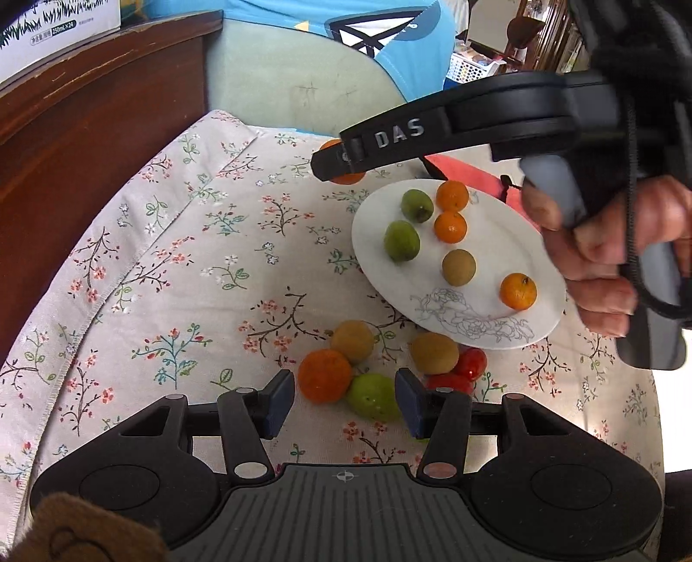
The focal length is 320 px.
Give me the width of the green fruit near <402, 242>, please. In centimetres, please. Round it. Answer: 3
Could you work out the distance between the white plate near <503, 242> and the floral cloth near <219, 268>? In centimetres, please. Round it. Answer: 26
the stray orange near <325, 375> vs the floral cloth, which is further away Answer: floral cloth
Need to know the nearer one: the green fruit near <402, 242> or the white plate. Answer: green fruit
